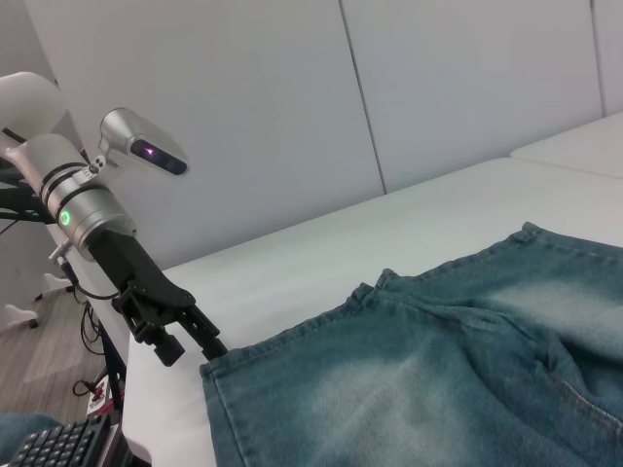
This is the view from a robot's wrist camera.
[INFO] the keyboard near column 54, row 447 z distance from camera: 0.486 metres
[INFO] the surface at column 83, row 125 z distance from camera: 0.791 metres
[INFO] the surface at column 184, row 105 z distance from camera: 0.813 metres
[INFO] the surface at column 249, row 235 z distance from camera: 0.904 metres
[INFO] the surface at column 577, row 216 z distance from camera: 0.643 metres
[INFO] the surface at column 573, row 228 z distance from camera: 0.617 metres
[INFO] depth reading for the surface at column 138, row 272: 0.514 metres
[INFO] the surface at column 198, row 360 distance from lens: 0.571 metres
